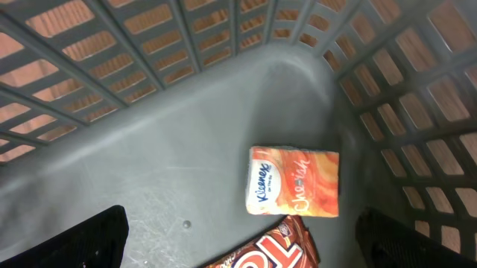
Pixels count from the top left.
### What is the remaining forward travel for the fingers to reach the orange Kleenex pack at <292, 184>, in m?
0.084

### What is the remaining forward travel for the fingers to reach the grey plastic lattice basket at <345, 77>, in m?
0.141

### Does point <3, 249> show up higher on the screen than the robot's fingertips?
no

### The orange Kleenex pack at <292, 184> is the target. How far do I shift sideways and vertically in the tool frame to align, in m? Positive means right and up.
[0.042, -0.048]

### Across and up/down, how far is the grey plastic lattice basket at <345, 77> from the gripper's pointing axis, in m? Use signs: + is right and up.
[0.093, 0.024]

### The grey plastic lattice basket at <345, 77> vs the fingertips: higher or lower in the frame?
higher

